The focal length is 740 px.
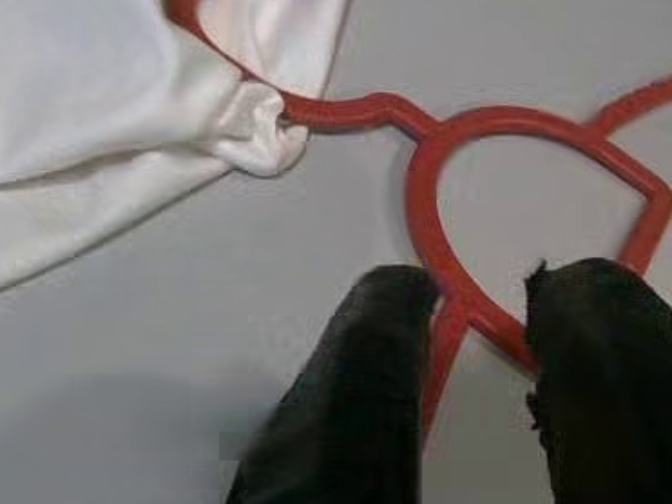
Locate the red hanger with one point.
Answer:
(642,184)

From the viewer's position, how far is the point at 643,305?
8.1 cm

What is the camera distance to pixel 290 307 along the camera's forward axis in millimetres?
153

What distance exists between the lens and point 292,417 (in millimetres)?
71

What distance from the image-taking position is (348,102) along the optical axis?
19.2cm

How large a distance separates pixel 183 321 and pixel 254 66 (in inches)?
3.13

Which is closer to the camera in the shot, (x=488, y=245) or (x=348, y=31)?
(x=488, y=245)

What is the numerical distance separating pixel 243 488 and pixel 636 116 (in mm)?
201

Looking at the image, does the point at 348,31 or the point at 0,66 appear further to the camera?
the point at 348,31

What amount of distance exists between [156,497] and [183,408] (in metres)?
0.02

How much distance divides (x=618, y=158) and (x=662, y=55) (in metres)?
0.08

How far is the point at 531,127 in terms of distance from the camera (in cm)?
20.5

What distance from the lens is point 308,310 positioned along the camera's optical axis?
154 millimetres

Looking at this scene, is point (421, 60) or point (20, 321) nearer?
point (20, 321)

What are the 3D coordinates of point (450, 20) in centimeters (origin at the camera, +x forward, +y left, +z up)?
(23.6, -3.8, 7.7)

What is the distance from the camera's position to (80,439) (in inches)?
5.09

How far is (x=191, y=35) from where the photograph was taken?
177 millimetres

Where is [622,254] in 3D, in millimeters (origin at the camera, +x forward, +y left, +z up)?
(185, -75, -1)
